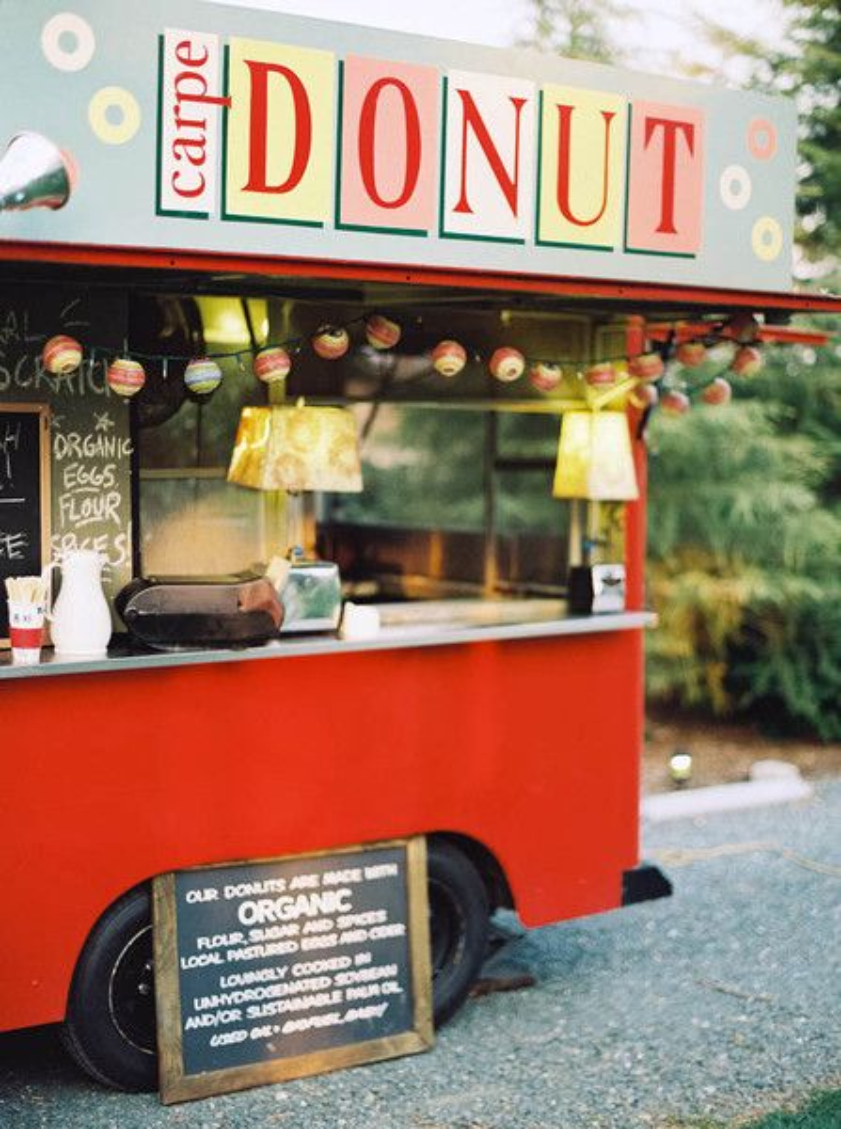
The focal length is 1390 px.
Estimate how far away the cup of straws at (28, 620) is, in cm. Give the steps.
Edge pixels: (25, 576), (31, 664)
Physical span ≈ 28.3 cm
Span in the image = √((31 − 25)² + (664 − 576)²) = 88 px
Distance = focal length × physical span / span in the image = 1390 × 28.3 / 88 = 447.0 cm
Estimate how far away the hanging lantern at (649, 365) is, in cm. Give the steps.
Edge pixels: (629, 367), (664, 367)
Physical span ≈ 14.2 cm
Span in the image = 664 − 629 = 35 px
Distance = focal length × physical span / span in the image = 1390 × 14.2 / 35 = 563.9 cm
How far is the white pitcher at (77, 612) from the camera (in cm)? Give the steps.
Edge pixels: (80, 550), (80, 661)
Physical span ≈ 36.9 cm
Span in the image = 661 − 550 = 111 px
Distance = focal length × physical span / span in the image = 1390 × 36.9 / 111 = 462.1 cm
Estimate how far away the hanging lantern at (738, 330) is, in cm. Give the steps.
Edge pixels: (722, 328), (759, 328)
Physical span ≈ 15.2 cm
Span in the image = 759 − 722 = 37 px
Distance = focal length × physical span / span in the image = 1390 × 15.2 / 37 = 571.0 cm
